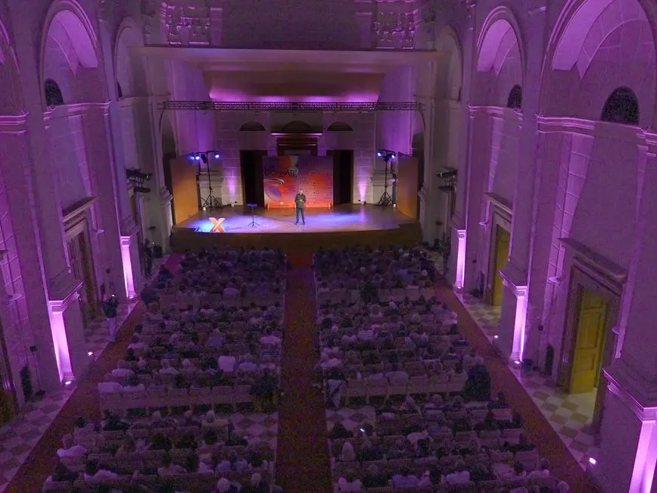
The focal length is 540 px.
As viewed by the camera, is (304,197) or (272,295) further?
(304,197)

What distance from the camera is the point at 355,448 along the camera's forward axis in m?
8.60

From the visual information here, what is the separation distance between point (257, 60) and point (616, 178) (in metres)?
15.5

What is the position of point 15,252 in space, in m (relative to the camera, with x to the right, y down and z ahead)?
(-6.14, 0.12, 10.50)

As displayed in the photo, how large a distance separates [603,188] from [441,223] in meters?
11.1

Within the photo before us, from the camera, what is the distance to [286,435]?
10007mm

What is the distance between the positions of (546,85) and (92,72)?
11.1 metres

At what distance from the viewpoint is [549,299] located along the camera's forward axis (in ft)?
38.2

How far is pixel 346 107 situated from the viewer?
2314 cm

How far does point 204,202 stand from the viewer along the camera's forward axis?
83.0ft

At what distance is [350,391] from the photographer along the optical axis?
10.7 metres

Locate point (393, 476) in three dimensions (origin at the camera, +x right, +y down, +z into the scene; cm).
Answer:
(94, 330, 768)

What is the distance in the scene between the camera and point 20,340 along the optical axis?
10.9 m

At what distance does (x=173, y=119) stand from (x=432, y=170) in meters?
10.8

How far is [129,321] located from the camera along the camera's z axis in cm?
1510

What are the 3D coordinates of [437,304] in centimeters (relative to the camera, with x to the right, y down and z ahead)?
(281, 148, 1378)

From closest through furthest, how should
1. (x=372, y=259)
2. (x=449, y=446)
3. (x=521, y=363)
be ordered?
(x=449, y=446), (x=521, y=363), (x=372, y=259)

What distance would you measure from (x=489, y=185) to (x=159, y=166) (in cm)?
1213

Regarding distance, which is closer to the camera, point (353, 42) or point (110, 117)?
point (110, 117)

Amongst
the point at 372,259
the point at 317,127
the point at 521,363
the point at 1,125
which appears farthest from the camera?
the point at 317,127

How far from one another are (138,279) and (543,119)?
41.6 feet

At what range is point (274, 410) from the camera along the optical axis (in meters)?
10.7
